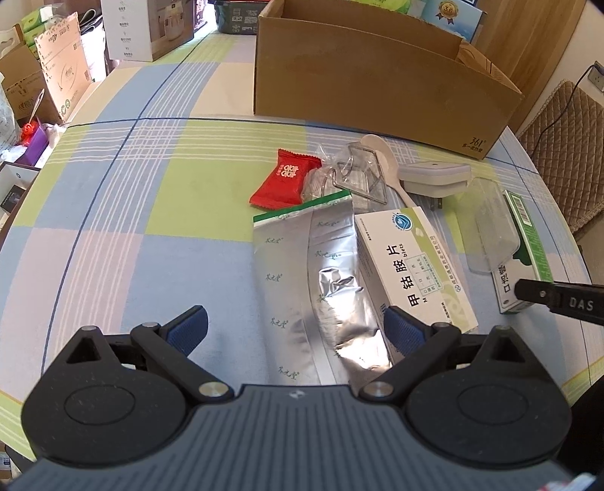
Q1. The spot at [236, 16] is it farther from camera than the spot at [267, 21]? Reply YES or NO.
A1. YES

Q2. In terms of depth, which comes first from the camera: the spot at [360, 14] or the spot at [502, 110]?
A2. the spot at [502, 110]

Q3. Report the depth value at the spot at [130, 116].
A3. 30.1 centimeters

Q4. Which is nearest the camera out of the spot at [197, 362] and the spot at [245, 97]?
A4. the spot at [197, 362]

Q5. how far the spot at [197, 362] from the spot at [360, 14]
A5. 51.6 centimeters

